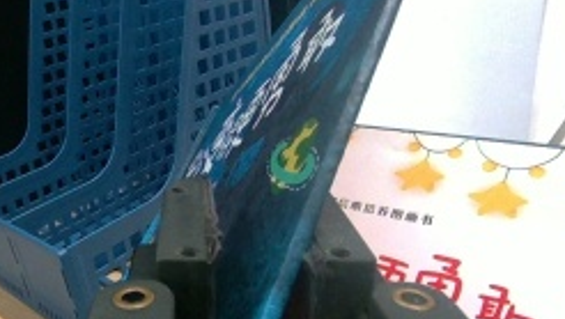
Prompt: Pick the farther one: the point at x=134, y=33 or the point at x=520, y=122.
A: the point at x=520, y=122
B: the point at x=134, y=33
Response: A: the point at x=520, y=122

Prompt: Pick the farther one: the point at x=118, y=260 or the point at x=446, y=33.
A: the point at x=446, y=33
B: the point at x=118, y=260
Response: A: the point at x=446, y=33

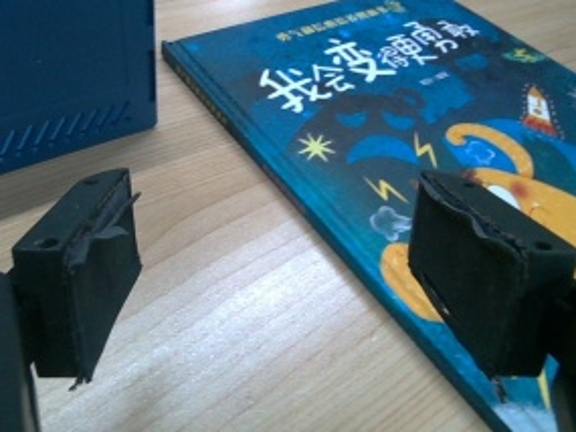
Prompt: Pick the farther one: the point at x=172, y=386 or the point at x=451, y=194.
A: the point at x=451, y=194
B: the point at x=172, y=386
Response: B: the point at x=172, y=386

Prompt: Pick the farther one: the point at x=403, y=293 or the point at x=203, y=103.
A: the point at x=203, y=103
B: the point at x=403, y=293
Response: A: the point at x=203, y=103

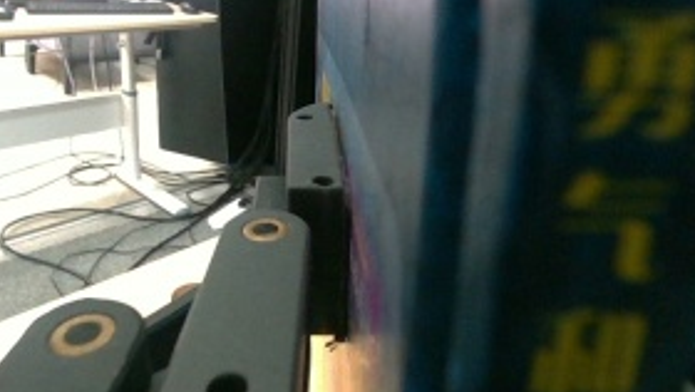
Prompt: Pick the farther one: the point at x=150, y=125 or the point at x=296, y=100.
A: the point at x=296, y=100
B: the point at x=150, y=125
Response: B: the point at x=150, y=125

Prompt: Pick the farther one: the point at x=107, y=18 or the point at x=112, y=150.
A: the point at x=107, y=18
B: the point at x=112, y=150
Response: B: the point at x=112, y=150

